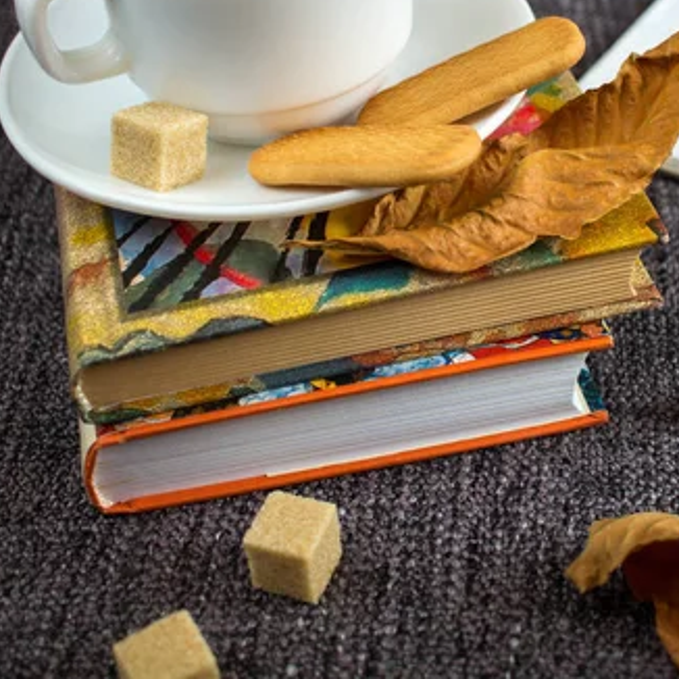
Input: does the colorful patterned book cover seen at (271, 275) exceed 33 inches in distance from the camera
Yes or no?
Output: No
Input: Quick one: depth of the orange book cover seen at (328, 398)? (in inches) No need to be exact. Say it as you would aloud.
Output: Twenty-one inches
Input: What distance separates the spot at pixel (580, 225) from the camera? (in inches) No need to be exact. Say it as you would aloud.
Output: Twenty-one inches
Input: In this picture, how far from the camera is the spot at pixel (69, 446)? (in inches) No need to be exact. Say it as you would aloud.
Output: Twenty-two inches
Input: Tell me the distance from the viewpoint to the long biscuit seen at (365, 155). (in inches) No need to be exact. Say it as you would aloud.
Output: Twenty-one inches
